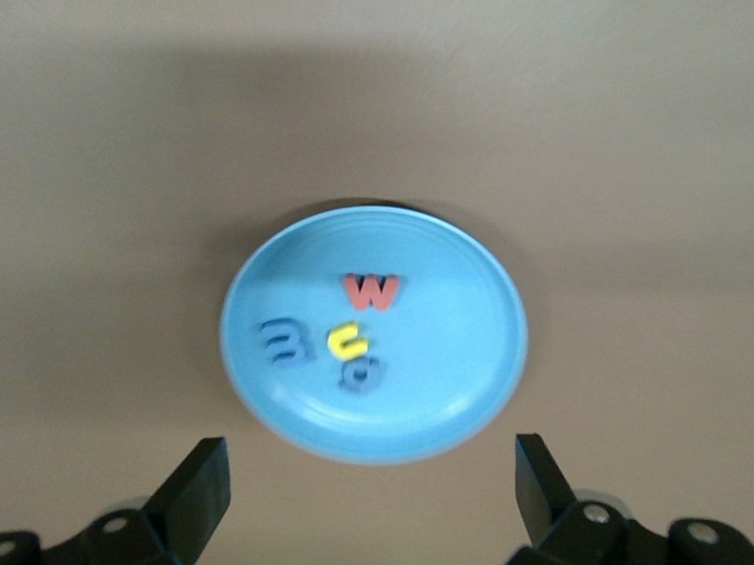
To center the red letter at pixel x=365, y=293 on the tool axis, the gripper moves 0.014 meters left and 0.023 meters up.
The Euclidean distance from the gripper fingertips to the plate at pixel x=373, y=325 is 0.172 meters.
In this image, the depth of the red letter at pixel x=365, y=293 is roughly 0.320 meters.
